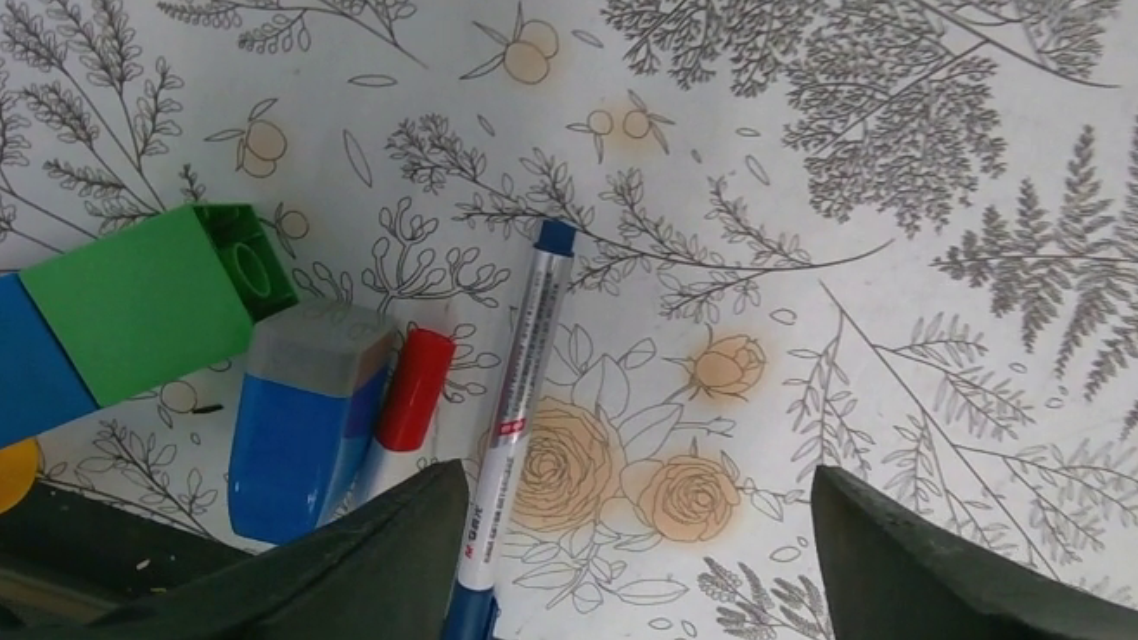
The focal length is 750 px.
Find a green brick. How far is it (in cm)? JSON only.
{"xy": [151, 298], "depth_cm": 15.4}
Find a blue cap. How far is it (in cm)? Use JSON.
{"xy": [473, 614], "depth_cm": 20.3}
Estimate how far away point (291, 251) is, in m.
0.18
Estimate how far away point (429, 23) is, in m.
0.18
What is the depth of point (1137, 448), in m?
0.22
